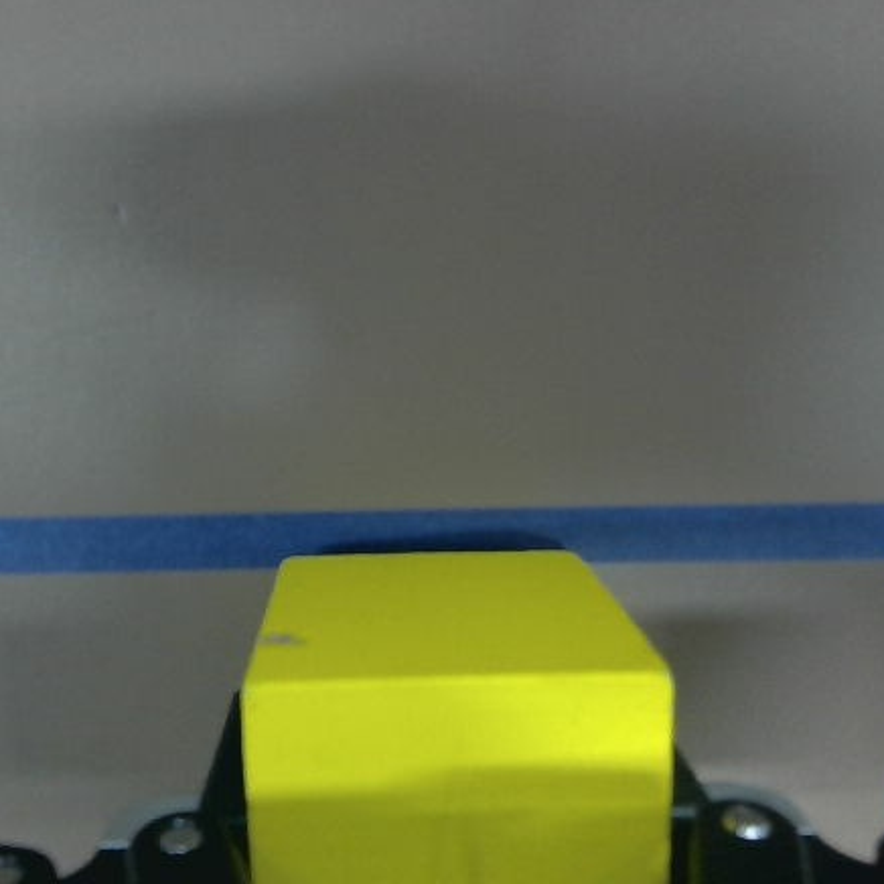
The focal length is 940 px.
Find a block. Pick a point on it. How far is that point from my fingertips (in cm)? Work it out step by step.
Where the fingertips would meet: at (433, 738), depth ~ 16.0 cm
Block: at (461, 712), depth ~ 10.9 cm
Ahead = object depth - fingertip depth = 10.9 - 16.0 = -5.1 cm
Right of the fingertips ~ -0.1 cm
Down from the fingertips ~ -2.1 cm
Distance = sqrt(ahead**2 + right**2 + down**2) = sqrt((-5.1)**2 + (-0.1)**2 + (-2.1)**2) = 5.5 cm
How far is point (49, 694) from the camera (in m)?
0.166
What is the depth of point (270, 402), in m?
0.159
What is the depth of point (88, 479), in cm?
16.1
